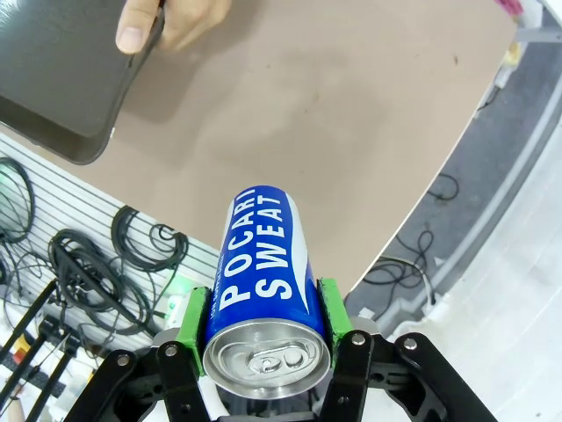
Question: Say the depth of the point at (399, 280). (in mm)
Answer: 1654 millimetres

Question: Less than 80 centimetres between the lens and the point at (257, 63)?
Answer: Yes

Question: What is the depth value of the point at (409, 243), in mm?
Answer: 1567 millimetres

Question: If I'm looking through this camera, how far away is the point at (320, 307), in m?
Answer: 0.131 metres

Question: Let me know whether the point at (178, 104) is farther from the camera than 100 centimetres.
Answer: No

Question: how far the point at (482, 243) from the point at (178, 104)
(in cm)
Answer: 164.1 centimetres

